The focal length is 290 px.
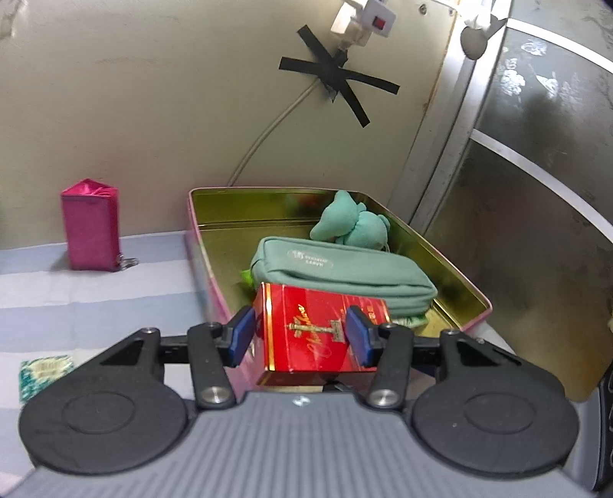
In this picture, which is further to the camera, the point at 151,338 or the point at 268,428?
the point at 151,338

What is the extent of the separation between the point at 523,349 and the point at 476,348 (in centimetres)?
54.4

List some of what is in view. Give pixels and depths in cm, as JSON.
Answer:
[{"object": "green zip pouch", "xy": [337, 268], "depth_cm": 30.3}, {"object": "open metal tin", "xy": [268, 189], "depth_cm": 41.5}, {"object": "red box", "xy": [322, 325], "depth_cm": 14.7}, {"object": "teal soft toy", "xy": [352, 222], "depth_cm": 41.8}, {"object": "pink pouch", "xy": [89, 226], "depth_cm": 25.0}]

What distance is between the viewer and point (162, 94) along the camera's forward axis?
0.888 feet

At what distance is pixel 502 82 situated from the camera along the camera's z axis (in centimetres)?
38.1

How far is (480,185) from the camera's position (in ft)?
1.571

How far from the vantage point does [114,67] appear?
0.219 meters

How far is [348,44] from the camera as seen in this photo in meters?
0.329

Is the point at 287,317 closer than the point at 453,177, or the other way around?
the point at 287,317

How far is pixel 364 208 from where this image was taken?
0.449 m

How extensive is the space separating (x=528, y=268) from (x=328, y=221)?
1.298 ft

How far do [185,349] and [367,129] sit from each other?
468 millimetres

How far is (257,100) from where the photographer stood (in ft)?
1.106

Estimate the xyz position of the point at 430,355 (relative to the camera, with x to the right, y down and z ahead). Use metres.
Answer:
(0.048, 0.038, 0.091)

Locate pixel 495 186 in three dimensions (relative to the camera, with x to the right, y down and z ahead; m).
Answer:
(0.381, -0.122, 0.451)

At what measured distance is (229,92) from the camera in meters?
0.312

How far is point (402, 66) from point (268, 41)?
0.255 meters

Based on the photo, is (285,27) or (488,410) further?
(285,27)
